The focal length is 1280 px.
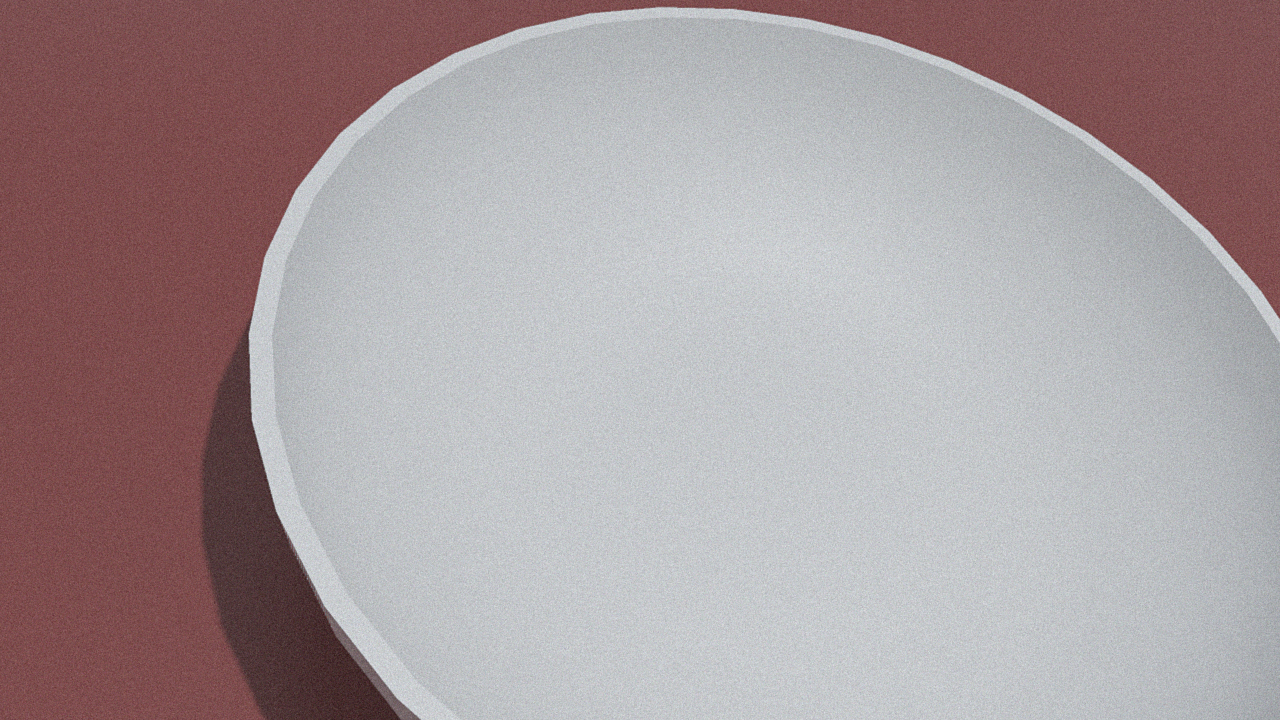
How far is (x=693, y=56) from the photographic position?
0.802 ft

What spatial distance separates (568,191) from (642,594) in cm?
8.0

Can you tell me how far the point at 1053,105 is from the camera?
0.321 metres

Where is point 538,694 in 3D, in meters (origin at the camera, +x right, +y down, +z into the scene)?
(-0.015, 0.049, 0.185)

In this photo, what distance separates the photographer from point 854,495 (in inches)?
8.94

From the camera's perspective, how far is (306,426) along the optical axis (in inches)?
7.21

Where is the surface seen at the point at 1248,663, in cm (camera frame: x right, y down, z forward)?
(8.9, 4.5, 18.8)

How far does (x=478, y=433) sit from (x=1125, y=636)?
0.363 feet

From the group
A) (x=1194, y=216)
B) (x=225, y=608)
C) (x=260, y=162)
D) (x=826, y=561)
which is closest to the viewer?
(x=225, y=608)

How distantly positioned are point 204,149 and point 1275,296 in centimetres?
23.6

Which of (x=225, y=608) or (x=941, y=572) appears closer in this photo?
(x=225, y=608)

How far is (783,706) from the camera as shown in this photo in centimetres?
19.8

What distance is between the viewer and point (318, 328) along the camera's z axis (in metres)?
0.195

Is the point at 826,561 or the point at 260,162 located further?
the point at 260,162

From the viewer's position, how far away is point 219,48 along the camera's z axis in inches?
10.93

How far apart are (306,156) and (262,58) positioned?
32 mm

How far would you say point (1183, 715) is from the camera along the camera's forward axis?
18.7 centimetres

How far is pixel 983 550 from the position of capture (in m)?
0.224

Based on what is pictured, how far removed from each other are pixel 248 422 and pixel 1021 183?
15.0 centimetres

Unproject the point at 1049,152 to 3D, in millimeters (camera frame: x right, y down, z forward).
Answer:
(77, -39, 241)

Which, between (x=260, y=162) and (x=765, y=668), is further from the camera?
(x=260, y=162)

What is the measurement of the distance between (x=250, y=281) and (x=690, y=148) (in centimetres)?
8.8

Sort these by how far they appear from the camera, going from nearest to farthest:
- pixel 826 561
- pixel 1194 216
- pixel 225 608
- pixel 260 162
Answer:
pixel 225 608 < pixel 826 561 < pixel 260 162 < pixel 1194 216
